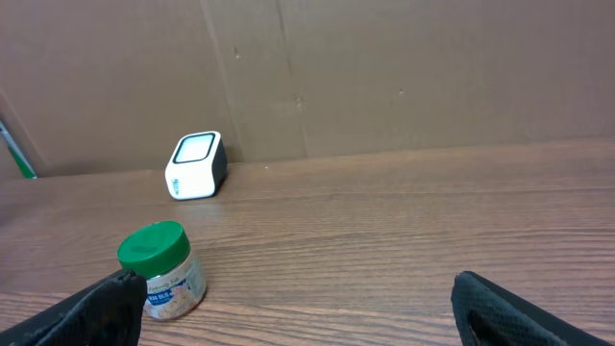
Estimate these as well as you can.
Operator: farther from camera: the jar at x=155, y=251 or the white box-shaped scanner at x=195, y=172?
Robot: Between the jar at x=155, y=251 and the white box-shaped scanner at x=195, y=172, the object deeper in the scene is the white box-shaped scanner.
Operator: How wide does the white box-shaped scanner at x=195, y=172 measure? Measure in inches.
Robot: The width of the white box-shaped scanner at x=195, y=172 is 4.4 in.
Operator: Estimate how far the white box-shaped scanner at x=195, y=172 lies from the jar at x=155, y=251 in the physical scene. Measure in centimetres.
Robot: A straight line from the jar at x=155, y=251 to the white box-shaped scanner at x=195, y=172 would be 26.6 cm long.
